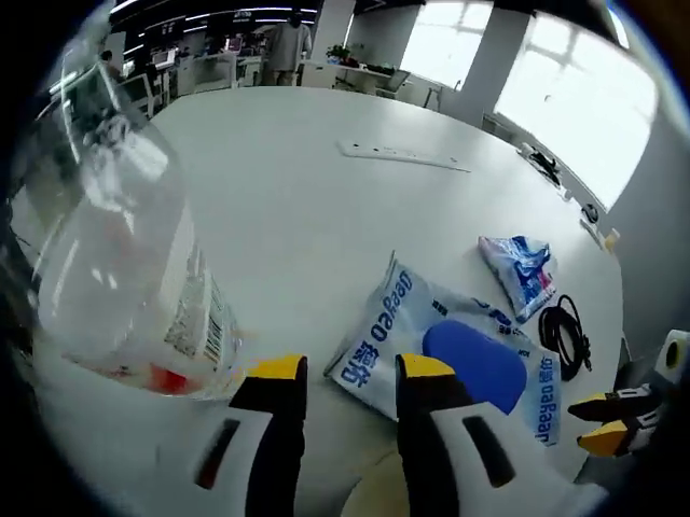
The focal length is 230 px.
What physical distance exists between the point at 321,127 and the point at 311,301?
13.58 inches

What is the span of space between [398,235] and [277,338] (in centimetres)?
14.9

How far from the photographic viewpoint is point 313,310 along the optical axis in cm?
15.3

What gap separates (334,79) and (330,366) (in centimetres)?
325.1

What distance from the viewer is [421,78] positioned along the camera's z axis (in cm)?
284.3

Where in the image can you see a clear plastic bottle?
[119,248]

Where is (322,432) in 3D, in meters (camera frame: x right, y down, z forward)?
(-0.017, 0.104, 0.103)

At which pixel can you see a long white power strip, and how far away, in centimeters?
[404, 156], 35.7 centimeters

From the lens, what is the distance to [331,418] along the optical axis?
11.0 centimetres

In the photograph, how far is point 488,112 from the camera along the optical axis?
2036 mm

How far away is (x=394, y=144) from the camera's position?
38.5 cm

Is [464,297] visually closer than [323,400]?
No

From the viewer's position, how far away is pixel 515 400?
0.119 meters

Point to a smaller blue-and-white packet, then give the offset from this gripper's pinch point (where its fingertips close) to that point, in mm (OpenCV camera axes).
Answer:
(521, 271), offset (183, -33, 68)

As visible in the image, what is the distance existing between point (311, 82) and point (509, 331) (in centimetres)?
311.8

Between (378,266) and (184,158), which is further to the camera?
(184,158)

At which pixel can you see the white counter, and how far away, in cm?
[313, 183], 24.7 cm

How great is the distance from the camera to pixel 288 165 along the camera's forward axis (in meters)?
0.263

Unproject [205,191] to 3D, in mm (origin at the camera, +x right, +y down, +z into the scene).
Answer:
(-161, -71, 205)

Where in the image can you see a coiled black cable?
(563, 334)

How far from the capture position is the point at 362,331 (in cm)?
13.3

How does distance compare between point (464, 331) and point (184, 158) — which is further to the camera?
point (184, 158)
